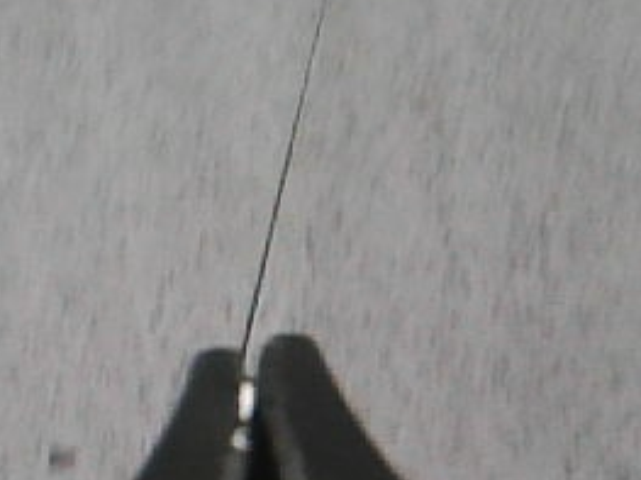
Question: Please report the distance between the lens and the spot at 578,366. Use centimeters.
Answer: roughly 33.7cm

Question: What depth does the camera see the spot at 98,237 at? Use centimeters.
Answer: roughly 37.9cm

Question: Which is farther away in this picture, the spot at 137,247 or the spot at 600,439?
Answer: the spot at 137,247

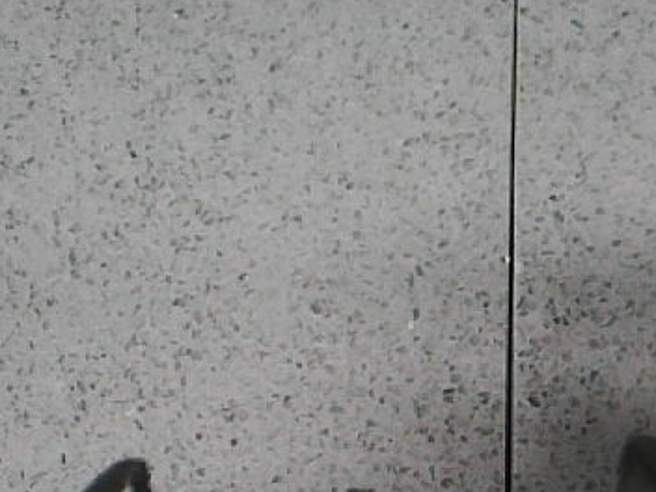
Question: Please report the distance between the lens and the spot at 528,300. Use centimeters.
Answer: roughly 26.2cm

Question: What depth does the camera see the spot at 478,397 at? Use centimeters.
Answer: roughly 25.7cm

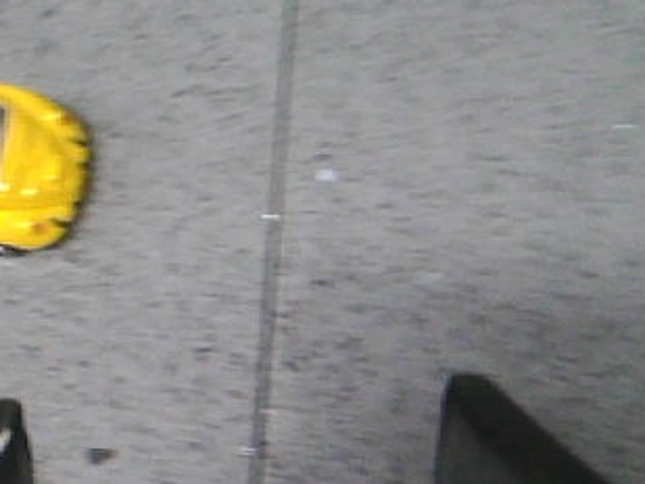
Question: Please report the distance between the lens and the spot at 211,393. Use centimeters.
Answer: roughly 27.6cm

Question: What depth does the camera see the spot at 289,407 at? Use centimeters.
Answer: roughly 27.5cm

